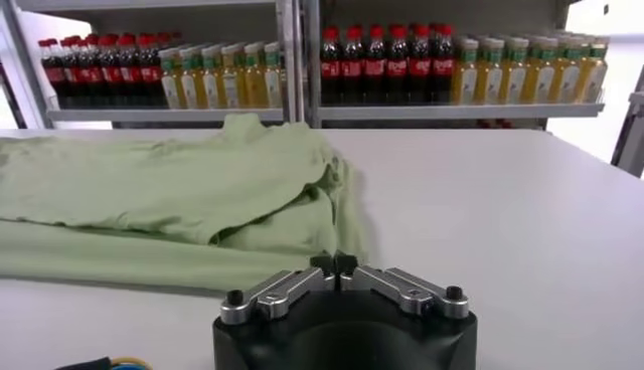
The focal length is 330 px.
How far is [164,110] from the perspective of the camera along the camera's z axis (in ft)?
3.78

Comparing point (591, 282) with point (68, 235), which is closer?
point (591, 282)

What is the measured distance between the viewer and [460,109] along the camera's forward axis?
3.467 feet

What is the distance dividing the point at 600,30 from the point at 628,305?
1498 millimetres

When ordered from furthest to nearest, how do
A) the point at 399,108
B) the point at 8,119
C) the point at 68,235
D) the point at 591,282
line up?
the point at 8,119, the point at 399,108, the point at 68,235, the point at 591,282

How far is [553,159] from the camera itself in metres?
0.43

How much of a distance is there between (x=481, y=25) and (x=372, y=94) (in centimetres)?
58.4

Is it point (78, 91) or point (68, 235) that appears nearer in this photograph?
point (68, 235)

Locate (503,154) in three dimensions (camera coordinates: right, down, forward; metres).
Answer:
(0.244, -0.047, 0.456)

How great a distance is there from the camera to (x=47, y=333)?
0.21 meters

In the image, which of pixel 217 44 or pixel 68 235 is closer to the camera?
pixel 68 235

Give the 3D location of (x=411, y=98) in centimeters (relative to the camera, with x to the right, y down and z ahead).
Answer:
(27.9, -29.7, 109.2)

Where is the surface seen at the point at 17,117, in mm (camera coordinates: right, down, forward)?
(-1058, -246, 1137)

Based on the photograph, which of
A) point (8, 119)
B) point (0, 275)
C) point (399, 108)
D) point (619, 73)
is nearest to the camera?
point (0, 275)

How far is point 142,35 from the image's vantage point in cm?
119.5

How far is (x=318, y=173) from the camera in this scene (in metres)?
0.37

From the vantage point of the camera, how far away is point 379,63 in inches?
41.35

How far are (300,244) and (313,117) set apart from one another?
0.87 meters

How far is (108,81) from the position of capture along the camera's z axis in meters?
1.15

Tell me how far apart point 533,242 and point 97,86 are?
1.39 meters

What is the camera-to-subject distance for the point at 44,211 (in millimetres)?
337

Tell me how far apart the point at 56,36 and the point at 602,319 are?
234.3 centimetres

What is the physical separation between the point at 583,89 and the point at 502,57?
264 millimetres
